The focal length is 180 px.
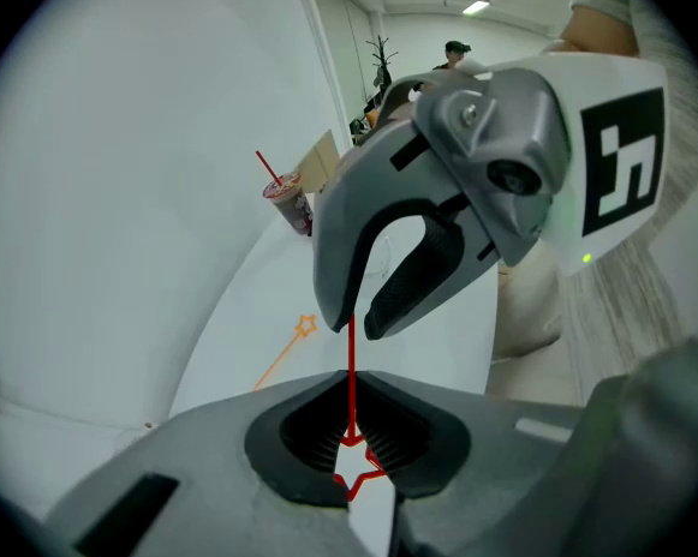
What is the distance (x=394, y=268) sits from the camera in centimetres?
34.6

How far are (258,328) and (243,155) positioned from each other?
0.59m

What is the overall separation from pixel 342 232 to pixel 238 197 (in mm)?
637

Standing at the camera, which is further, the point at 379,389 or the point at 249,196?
the point at 249,196

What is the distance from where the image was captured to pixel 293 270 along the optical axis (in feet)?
1.33

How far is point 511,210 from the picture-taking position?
7.5cm

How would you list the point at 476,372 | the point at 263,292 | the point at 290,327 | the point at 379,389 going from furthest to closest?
the point at 263,292
the point at 290,327
the point at 476,372
the point at 379,389

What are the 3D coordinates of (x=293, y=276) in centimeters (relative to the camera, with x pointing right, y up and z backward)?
(-12.4, 0.4, -39.8)

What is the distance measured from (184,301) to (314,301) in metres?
0.39

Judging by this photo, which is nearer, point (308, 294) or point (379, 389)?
point (379, 389)

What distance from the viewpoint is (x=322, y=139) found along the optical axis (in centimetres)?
97.2

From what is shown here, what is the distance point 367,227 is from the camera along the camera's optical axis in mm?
89

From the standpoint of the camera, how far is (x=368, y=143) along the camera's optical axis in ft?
0.23

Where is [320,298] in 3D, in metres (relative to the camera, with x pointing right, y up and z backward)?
(-0.018, -0.012, -0.110)

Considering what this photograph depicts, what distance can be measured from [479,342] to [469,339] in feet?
0.06

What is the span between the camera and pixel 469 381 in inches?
8.67

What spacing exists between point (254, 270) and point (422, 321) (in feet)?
1.35

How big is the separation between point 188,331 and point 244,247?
331mm

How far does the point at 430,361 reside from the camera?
9.85 inches

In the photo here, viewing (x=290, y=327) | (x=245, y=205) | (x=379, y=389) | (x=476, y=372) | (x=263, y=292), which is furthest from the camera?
(x=245, y=205)

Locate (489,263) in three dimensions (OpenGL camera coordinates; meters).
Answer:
(0.098, 0.011, -0.108)

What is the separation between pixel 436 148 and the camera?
0.07 metres

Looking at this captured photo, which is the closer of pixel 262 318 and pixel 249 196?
pixel 262 318
